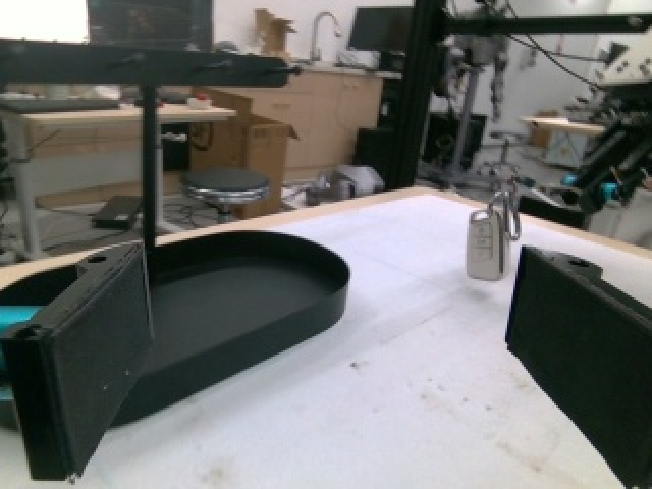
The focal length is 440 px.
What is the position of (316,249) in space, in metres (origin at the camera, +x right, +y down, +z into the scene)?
(-0.010, 0.005, 0.430)

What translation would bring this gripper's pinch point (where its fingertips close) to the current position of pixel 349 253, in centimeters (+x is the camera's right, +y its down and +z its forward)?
(2.5, 0.4, 38.5)

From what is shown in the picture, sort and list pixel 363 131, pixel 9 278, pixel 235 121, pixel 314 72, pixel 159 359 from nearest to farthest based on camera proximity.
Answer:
pixel 159 359
pixel 9 278
pixel 235 121
pixel 314 72
pixel 363 131

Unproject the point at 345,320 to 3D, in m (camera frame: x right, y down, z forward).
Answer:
(0.015, 0.062, 0.364)

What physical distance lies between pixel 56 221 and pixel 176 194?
0.67 metres

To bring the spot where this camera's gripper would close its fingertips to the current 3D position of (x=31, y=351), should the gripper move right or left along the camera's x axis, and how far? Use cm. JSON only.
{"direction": "left", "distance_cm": 4.1}

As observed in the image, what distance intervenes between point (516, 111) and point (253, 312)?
5.79m

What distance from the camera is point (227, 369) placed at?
0.27 m

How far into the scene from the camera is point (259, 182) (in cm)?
145.3

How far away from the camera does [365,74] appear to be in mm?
3510

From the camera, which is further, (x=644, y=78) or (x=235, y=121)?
(x=235, y=121)

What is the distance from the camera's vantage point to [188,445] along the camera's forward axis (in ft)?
0.74

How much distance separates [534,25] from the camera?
119.5cm

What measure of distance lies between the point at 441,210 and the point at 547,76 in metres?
5.42

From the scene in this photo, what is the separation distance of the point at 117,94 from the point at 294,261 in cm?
151.0

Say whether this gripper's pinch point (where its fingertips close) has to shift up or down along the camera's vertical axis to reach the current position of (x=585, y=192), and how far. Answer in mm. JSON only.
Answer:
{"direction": "up", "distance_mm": 55}

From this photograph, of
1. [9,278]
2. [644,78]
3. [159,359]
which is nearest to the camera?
[159,359]

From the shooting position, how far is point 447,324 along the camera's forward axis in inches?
15.03

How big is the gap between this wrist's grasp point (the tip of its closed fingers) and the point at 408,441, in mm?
180

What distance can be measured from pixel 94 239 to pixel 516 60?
5.12 metres

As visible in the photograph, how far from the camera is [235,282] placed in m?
0.40

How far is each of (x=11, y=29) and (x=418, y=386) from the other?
64.50 inches

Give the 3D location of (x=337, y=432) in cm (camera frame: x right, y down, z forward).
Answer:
(0.6, 10.6, 25.0)

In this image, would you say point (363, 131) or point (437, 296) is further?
point (363, 131)

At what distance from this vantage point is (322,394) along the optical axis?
0.28 meters

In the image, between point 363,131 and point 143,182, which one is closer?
point 143,182

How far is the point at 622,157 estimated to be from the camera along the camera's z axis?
46.8cm
